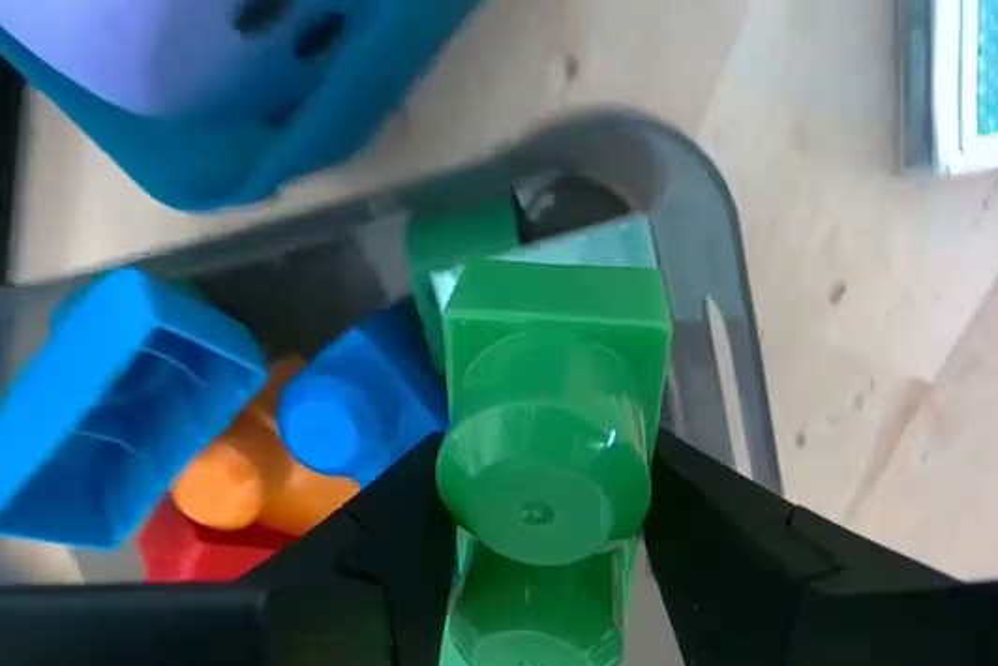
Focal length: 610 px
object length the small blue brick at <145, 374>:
7 cm
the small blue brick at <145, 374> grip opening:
5 cm
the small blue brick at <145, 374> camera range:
14 cm
